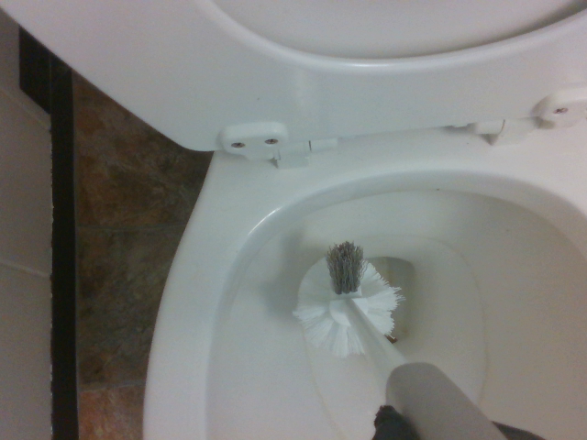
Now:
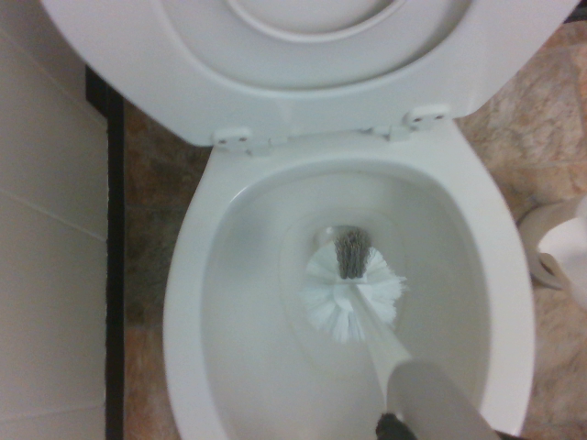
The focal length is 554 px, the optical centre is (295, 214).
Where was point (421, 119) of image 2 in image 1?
[566, 110]
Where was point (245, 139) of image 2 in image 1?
[275, 141]
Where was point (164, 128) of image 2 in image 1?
[127, 126]
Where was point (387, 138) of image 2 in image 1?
[489, 140]
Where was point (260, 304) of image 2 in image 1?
[276, 379]
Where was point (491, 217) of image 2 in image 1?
out of view
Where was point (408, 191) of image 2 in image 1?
[500, 215]
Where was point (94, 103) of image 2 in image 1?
[32, 92]
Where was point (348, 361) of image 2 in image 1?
out of view
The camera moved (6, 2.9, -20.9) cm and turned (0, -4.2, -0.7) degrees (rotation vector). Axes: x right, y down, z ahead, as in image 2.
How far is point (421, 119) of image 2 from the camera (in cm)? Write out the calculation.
In image 1: (566, 110)
Lens distortion: small
Corrected for the turn = (566, 110) rotated by (0, 4.2, 0.7) degrees = (620, 110)
Parallax in x = 620 - 421 = 199 px
Pixels from centre = 620 - 295 = 325 px
Depth = (focal length * move right - pixels from centre * move ahead) / parallax = (554 * 6 - 325 * (-20.9)) / 199 = (3324 - (-6792.5)) / 199 = 10116.5 / 199 = 50.8 cm
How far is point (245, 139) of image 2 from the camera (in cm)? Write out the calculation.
In image 1: (275, 141)
Lens distortion: small
Corrected for the turn = (275, 141) rotated by (0, 4.2, 0.7) degrees = (317, 141)
Parallax in x = 317 - 245 = 72 px
Pixels from centre = 317 - 295 = 22 px
Depth = (focal length * move right - pixels from centre * move ahead) / parallax = (554 * 6 - 22 * (-20.9)) / 72 = (3324 - (-459.8)) / 72 = 3783.8 / 72 = 52.6 cm
